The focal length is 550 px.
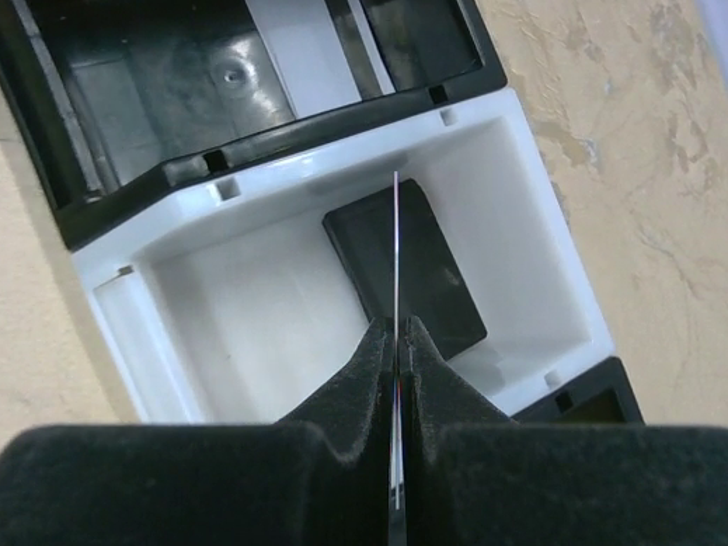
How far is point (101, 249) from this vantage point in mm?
201

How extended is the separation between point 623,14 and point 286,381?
0.319m

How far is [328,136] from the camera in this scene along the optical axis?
0.197m

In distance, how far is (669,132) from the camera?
35.4 cm

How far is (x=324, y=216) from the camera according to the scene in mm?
272

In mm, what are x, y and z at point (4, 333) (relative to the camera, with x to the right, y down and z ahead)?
(-145, 24, 230)

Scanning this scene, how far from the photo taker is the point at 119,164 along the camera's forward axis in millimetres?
248

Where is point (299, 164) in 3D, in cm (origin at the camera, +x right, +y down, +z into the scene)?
(-2.2, -3.7, 19.2)

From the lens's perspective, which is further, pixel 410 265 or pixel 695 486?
pixel 410 265

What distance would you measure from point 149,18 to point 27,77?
7.2 centimetres

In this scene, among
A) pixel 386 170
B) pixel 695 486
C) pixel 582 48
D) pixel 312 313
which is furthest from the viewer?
pixel 582 48

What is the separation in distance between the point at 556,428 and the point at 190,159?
171 mm

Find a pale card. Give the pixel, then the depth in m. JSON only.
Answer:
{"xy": [293, 37], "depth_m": 0.277}

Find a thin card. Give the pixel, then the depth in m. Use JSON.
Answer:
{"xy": [396, 247], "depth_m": 0.277}

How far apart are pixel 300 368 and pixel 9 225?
136 millimetres

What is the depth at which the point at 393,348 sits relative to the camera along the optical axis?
11.6 centimetres

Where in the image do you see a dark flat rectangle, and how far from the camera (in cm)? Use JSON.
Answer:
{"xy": [434, 275], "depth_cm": 28.5}

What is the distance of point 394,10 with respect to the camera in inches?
10.46

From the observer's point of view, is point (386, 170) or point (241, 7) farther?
point (241, 7)

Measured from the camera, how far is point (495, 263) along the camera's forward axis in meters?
0.263
